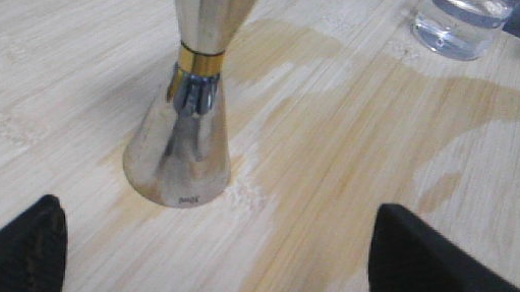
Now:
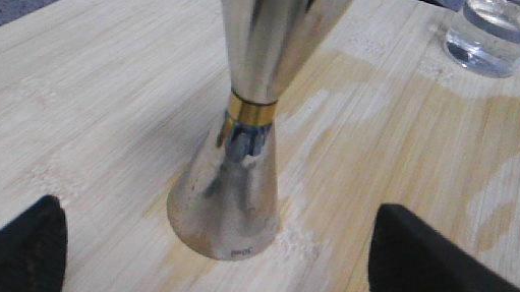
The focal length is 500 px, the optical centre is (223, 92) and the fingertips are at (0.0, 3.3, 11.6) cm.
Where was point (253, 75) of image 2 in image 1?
[200, 27]
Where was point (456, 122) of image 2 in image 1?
[415, 98]
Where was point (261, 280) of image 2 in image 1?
[205, 226]
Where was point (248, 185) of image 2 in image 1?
[196, 135]
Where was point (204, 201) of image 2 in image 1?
[154, 150]
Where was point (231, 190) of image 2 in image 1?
[180, 139]
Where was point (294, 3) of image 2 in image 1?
out of view
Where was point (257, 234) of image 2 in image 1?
[207, 185]
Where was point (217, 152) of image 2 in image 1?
[167, 101]
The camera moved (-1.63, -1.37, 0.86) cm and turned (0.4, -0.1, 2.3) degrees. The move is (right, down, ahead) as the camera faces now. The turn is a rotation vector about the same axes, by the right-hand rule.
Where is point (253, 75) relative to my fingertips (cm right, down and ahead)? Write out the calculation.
Match in image 1: (200, 27)
Lens distortion: small
Without the rotation = (200, 27) rotated by (-0.4, 0.1, -2.3) degrees = (198, 32)
Shift in x = 198 - 253 = -55 px
Pixels from centre = 198 - 223 = -25 px
Depth = (focal length × move right - pixels from centre × move ahead) / shift = (500 × (-1.63) - (-25) × 0.86) / (-55) = (-815 - (-21.5)) / (-55) = -793.5 / (-55) = 14.4 cm
Right of the camera = (x - centre x) × depth / focal length = (253 - 223) × 14.4 / 500 = 0.9 cm
Down from the camera = (y - centre y) × depth / focal length = (75 - 92) × 14.4 / 500 = -0.5 cm
From the fingertips = (right, down, depth) - fingertips = (0.9, -0.5, 14.4) - (0.0, 3.3, 11.6) = (0.9, -3.8, 2.8) cm
Between the fingers? no
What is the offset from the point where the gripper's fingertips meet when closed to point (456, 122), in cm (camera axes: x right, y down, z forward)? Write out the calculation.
Match in image 1: (415, 98)
Lens distortion: small
Without the rotation = (415, 98) rotated by (-0.4, 0.1, -2.3) degrees = (416, 94)
Shift in x = 416 - 456 = -40 px
Pixels from centre = 416 - 223 = 193 px
Depth = (focal length × move right - pixels from centre × move ahead) / shift = (500 × (-1.63) - 193 × 0.86) / (-40) = (-815 - 165.98) / (-40) = -980.98 / (-40) = 24.5 cm
Right of the camera = (x - centre x) × depth / focal length = (456 - 223) × 24.5 / 500 = 11.4 cm
Down from the camera = (y - centre y) × depth / focal length = (122 - 92) × 24.5 / 500 = 1.5 cm
From the fingertips = (right, down, depth) - fingertips = (11.4, 1.5, 24.5) - (0.0, 3.3, 11.6) = (11.4, -1.8, 12.9) cm
Between the fingers? no
